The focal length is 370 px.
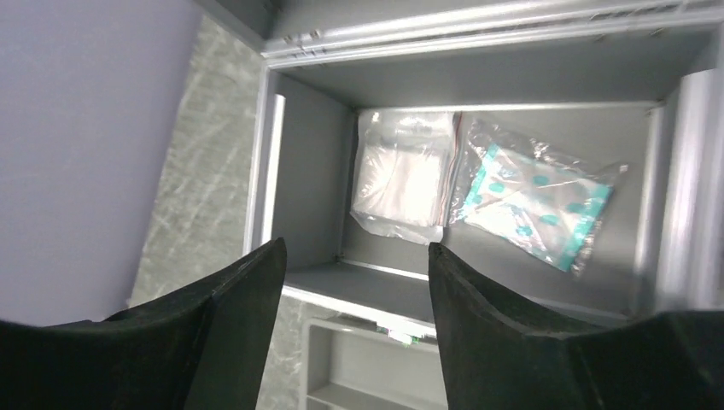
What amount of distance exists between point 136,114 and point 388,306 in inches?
18.04

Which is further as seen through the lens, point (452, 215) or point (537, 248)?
point (452, 215)

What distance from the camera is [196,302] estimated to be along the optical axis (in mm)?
83

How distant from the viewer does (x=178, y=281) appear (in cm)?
49.1

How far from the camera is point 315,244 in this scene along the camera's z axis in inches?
12.77

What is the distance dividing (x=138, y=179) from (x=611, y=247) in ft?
1.872

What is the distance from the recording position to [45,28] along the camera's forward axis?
1.284 ft

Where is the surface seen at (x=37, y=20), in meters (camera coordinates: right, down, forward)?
(-0.347, -0.191, 0.384)

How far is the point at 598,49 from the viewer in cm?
17.9

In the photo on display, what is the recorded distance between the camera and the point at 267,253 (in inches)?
4.96

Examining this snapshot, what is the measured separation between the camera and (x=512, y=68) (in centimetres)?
21.9

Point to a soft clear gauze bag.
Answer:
(402, 180)

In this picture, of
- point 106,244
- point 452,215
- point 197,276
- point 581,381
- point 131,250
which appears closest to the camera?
point 581,381

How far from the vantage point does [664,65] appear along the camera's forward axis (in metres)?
0.189

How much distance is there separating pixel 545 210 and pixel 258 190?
0.685ft

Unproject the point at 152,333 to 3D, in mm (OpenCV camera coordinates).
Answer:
(-36, 21, 60)

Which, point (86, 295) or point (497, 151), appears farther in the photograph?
point (86, 295)

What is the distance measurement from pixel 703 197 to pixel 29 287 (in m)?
0.653

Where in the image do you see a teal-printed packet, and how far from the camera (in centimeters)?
(534, 205), 27.3 centimeters
